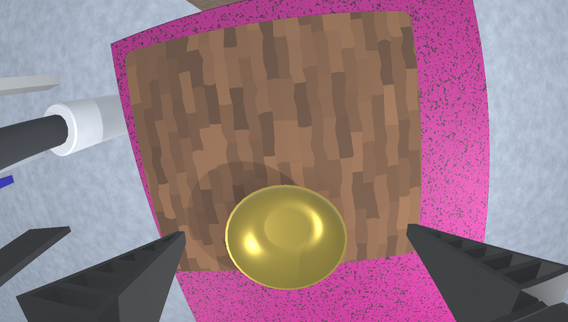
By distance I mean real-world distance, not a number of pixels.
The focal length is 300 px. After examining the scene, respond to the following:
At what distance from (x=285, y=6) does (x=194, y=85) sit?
0.529 ft

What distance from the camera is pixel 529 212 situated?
132.4 cm

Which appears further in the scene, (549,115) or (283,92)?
(549,115)

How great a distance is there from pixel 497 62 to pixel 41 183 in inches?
104.75

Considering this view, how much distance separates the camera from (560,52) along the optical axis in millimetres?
1078

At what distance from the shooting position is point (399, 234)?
0.42 m

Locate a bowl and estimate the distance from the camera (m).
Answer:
(286,237), 0.428 m

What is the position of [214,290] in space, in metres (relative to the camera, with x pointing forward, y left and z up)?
(0.469, 0.119, -0.222)

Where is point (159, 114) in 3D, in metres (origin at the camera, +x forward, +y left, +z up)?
(0.395, 0.176, 0.067)

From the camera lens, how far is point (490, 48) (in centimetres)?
112.7

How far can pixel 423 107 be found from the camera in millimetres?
374

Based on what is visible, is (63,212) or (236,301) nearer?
(236,301)

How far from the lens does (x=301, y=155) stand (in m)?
0.40

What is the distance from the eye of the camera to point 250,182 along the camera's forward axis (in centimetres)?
41.3

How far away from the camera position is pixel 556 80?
1123 millimetres

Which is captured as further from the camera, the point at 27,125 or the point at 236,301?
the point at 236,301

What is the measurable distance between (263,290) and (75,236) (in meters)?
1.68

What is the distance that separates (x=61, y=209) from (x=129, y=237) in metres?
0.53
